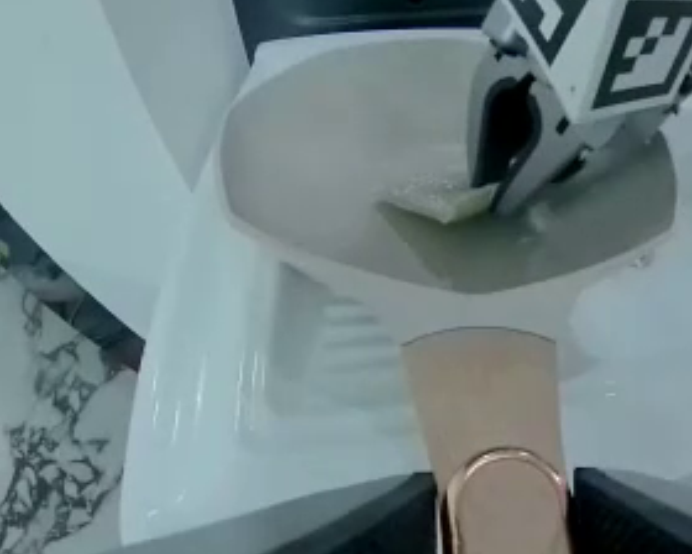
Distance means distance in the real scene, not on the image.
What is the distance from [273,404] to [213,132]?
28.8cm

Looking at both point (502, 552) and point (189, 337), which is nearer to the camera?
point (502, 552)

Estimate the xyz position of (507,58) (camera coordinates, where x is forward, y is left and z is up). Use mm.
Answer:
(189, -85, 132)

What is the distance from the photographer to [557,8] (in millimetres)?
106

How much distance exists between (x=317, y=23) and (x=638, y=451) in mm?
597

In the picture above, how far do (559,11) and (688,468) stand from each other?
224mm

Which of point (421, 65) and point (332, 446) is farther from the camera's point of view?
point (421, 65)

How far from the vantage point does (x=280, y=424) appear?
7.75 inches

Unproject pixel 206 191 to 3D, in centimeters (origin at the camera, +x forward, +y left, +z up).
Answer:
(28.0, 10.1, 5.9)

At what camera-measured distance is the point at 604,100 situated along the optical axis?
11.6 cm

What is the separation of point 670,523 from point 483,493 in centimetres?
5.1

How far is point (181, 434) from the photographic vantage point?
0.640 feet

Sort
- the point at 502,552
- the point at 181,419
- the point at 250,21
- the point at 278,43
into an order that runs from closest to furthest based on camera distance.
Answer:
the point at 502,552 → the point at 181,419 → the point at 278,43 → the point at 250,21

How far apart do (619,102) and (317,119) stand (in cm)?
24.3

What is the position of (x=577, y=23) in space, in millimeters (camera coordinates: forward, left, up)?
(100, -72, 93)

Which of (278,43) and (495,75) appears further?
(278,43)

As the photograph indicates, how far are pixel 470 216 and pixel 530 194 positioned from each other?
2.00 inches

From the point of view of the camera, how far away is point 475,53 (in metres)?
0.311

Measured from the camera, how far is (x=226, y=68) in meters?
0.410

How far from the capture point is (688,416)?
0.433 feet

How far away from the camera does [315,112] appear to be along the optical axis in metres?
0.313

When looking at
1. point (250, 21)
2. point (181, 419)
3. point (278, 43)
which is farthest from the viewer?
point (250, 21)

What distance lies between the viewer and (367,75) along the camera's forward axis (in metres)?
0.324
